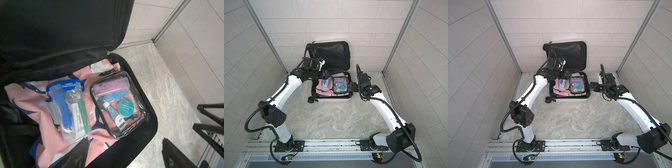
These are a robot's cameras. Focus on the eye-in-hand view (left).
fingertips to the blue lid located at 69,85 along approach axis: 17 cm
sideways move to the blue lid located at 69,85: 14 cm left
